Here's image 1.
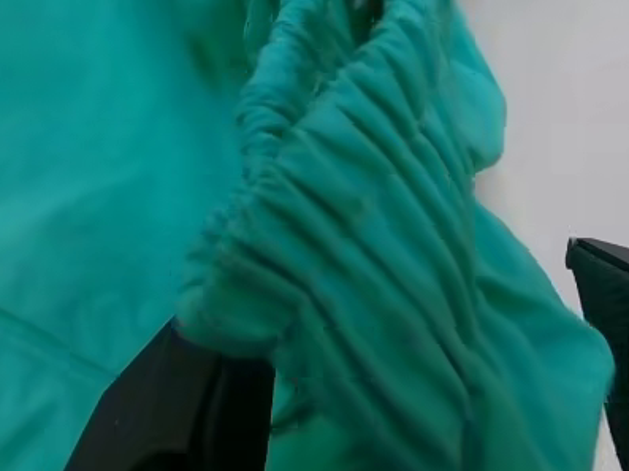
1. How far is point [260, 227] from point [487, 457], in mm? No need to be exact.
35 millimetres.
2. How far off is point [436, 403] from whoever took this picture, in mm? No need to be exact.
66 millimetres.
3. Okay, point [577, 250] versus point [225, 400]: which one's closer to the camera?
Point [225, 400].
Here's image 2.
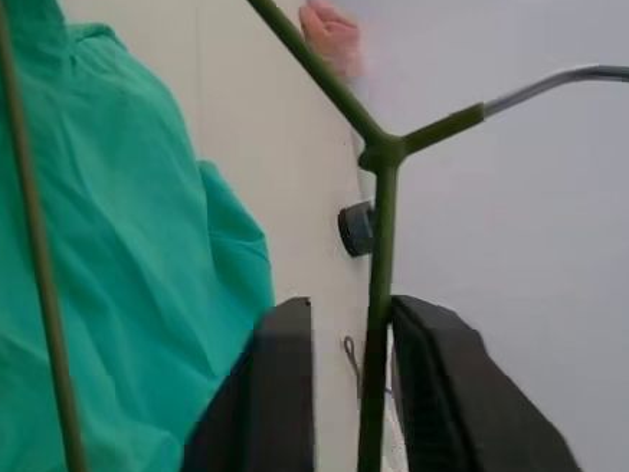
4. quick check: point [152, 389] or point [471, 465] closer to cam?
Point [471, 465].
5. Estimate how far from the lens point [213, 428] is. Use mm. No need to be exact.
67 millimetres.
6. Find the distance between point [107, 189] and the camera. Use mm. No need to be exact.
264 millimetres.
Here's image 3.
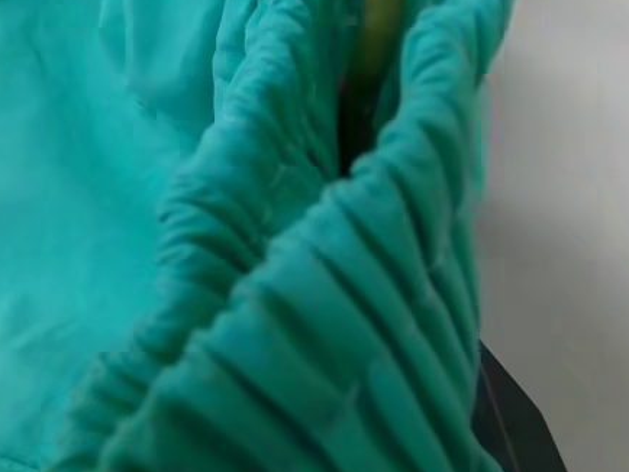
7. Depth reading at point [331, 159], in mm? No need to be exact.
63 millimetres.
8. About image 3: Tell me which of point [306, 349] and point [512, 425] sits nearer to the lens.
Point [306, 349].
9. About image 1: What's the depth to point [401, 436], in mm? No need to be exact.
65 millimetres.
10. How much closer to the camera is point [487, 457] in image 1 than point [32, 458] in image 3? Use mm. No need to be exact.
24 millimetres.
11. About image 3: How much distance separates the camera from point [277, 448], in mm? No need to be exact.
50 millimetres.
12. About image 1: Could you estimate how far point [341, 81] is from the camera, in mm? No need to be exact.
67 millimetres.
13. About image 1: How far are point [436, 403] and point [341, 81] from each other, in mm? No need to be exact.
36 millimetres.
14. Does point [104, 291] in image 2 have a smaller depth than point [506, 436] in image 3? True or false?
False.
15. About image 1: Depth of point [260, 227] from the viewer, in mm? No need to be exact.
64 millimetres.
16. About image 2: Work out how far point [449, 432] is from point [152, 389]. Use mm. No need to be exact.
233 millimetres.
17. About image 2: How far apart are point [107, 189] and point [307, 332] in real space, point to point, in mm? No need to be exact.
210 millimetres.
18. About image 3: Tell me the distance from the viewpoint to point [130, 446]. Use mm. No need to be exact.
47 millimetres.
